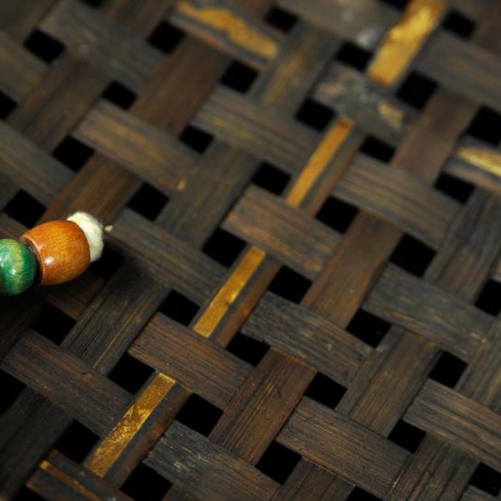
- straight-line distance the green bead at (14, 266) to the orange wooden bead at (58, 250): 0.3 inches.
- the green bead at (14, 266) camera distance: 8.3 inches.
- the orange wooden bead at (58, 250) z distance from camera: 8.4 inches.
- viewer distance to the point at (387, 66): 9.8 inches.
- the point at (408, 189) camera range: 9.5 inches.
